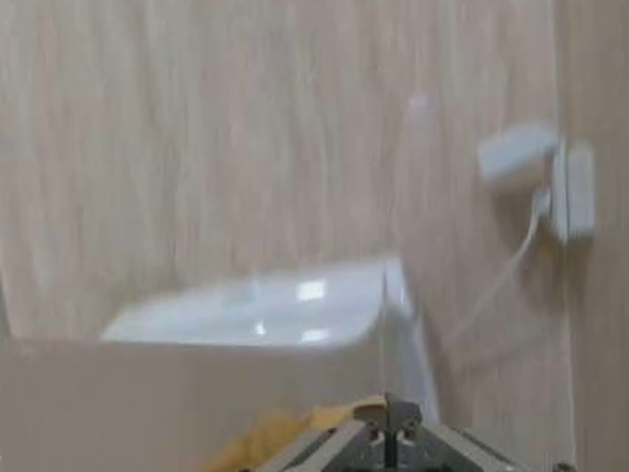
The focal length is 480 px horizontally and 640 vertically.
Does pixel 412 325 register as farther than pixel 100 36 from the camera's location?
No

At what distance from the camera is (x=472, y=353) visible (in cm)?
76.6

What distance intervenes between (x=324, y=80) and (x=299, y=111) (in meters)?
0.058

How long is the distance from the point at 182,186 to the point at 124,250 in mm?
140

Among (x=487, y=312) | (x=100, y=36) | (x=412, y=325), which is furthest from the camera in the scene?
(x=100, y=36)

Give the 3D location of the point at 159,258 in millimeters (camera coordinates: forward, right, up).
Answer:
(880, -273, -31)

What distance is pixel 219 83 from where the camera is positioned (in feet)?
2.824

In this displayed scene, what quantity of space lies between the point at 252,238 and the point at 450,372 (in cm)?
38.8

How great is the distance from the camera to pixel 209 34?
33.97 inches

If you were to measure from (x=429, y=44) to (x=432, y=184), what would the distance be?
0.175m

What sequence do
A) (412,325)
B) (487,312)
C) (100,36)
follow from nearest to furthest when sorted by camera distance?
(412,325) → (487,312) → (100,36)

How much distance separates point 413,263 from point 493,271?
0.441ft

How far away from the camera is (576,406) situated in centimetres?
66.3

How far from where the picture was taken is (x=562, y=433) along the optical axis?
27.65 inches

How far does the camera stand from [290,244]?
84.2cm

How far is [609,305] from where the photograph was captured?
1.734 feet

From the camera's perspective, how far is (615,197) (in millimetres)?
500

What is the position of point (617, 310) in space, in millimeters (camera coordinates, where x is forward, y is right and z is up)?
(499, 347, -64)

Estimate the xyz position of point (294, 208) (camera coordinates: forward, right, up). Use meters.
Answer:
(0.839, -0.032, 0.036)

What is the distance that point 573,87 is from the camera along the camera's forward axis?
634 millimetres

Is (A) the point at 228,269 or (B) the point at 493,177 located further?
(A) the point at 228,269

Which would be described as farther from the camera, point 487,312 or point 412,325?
point 487,312

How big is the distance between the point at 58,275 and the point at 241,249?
1.134 feet
